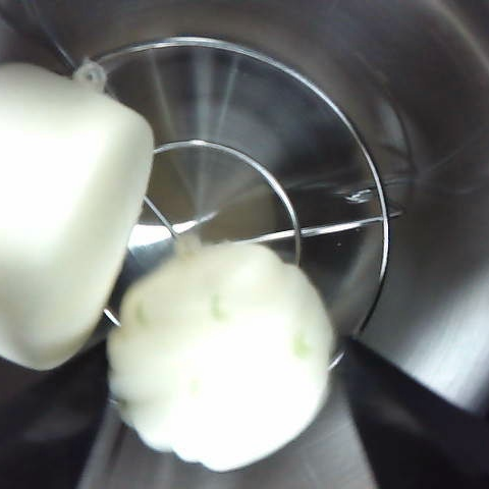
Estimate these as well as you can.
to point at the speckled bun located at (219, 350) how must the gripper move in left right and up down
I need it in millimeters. 3 mm to the left, 11 mm up
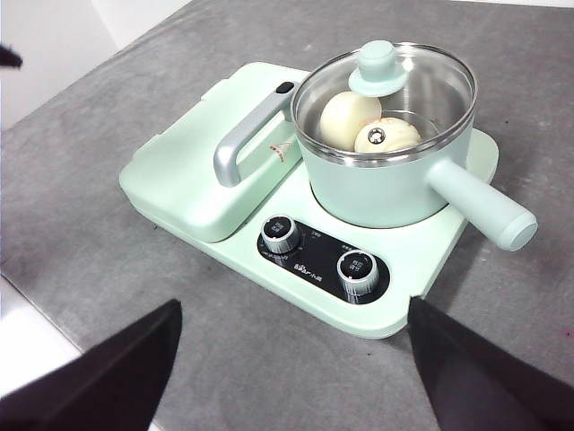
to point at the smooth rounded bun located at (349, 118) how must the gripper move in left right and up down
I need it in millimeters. 51 mm to the right, 19 mm up
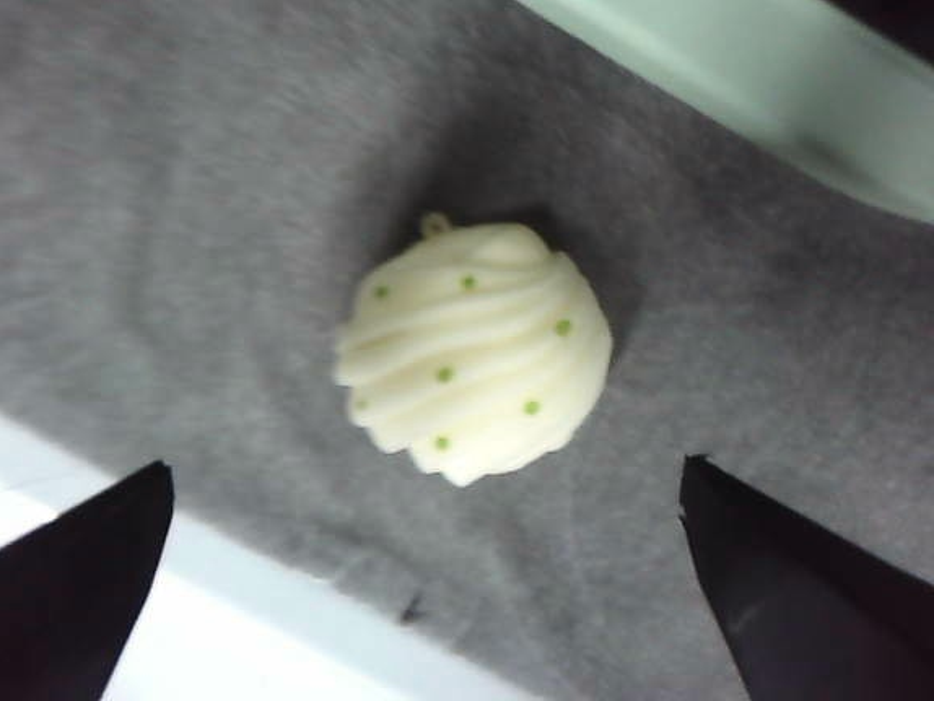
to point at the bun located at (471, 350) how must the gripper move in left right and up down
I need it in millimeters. 8 mm to the right, 13 mm up
